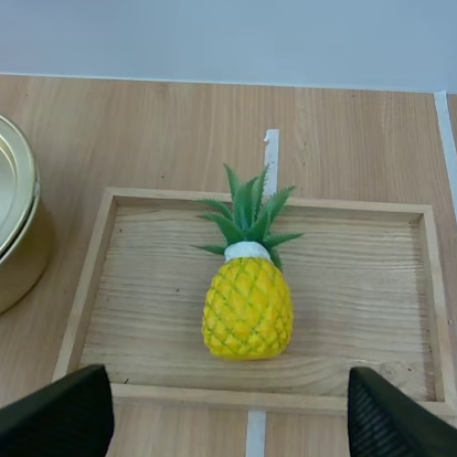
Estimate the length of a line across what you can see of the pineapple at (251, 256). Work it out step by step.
Real span ≈ 11.4 cm
Edges: (251, 180), (251, 359)
Apparent span = 359 − 180 = 179 px
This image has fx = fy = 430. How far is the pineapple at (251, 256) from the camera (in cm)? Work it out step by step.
Depth = focal length × real span / apparent span = 430 × 11.4 / 179 = 27.4 cm
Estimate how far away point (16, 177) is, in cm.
28.5
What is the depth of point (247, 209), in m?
0.286
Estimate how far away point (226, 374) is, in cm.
29.3
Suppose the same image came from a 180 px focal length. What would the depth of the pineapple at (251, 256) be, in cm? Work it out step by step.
Depth = focal length × real span / apparent span = 180 × 11.4 / 179 = 11.5 cm
